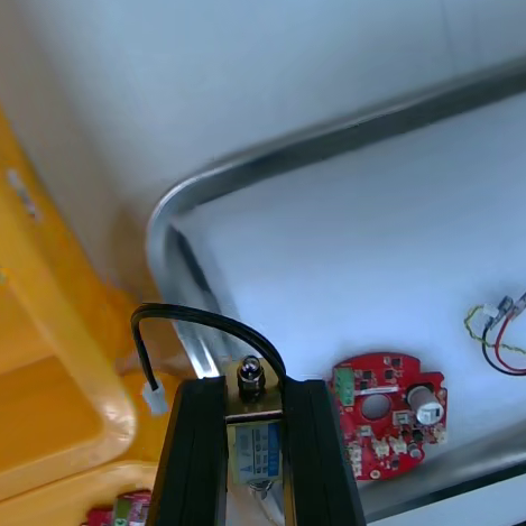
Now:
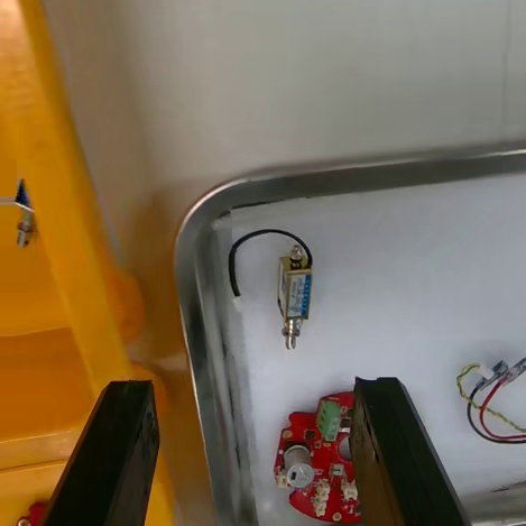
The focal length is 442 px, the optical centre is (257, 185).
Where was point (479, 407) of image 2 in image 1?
[493, 345]
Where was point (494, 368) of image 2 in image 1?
[498, 305]
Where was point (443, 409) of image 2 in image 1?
[458, 354]
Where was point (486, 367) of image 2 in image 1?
[490, 306]
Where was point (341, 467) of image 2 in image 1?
[368, 427]
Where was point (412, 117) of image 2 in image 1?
[357, 77]
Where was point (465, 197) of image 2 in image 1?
[431, 145]
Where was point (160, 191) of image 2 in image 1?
[126, 203]
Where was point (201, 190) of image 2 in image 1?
[165, 194]
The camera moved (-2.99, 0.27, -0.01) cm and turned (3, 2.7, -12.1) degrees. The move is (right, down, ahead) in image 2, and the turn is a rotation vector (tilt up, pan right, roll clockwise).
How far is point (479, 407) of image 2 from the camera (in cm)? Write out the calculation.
In image 1: (493, 345)
Lens distortion: small
Without the rotation = (493, 345) rotated by (-3, -2.7, 12.1) degrees = (431, 412)
Parallax in x = 431 - 479 = -48 px
Pixels from centre = 431 - 257 = 174 px
Depth = (focal length · move right - pixels from centre · move ahead) / parallax = (442 · (-2.99) - 174 · (-0.01)) / (-48) = (-1321.58 - (-1.74)) / (-48) = -1319.84 / (-48) = 27.5 cm
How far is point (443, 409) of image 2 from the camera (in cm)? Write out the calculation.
In image 1: (458, 354)
Lens distortion: small
Without the rotation = (458, 354) rotated by (-3, -2.7, 12.1) degrees = (396, 414)
Parallax in x = 396 - 443 = -47 px
Pixels from centre = 396 - 257 = 139 px
Depth = (focal length · move right - pixels from centre · move ahead) / parallax = (442 · (-2.99) - 139 · (-0.01)) / (-47) = (-1321.58 - (-1.39)) / (-47) = -1320.19 / (-47) = 28.1 cm
